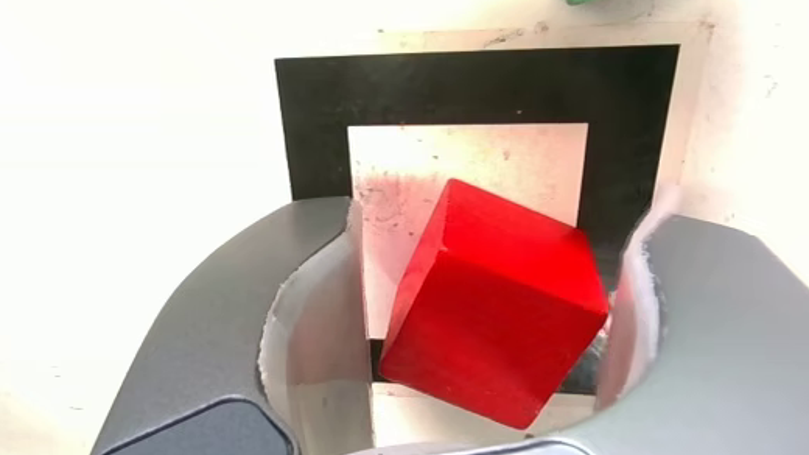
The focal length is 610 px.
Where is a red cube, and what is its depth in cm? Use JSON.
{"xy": [500, 303], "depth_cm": 13.6}
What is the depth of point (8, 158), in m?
0.19
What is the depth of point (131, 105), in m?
0.17
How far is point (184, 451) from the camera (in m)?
0.07
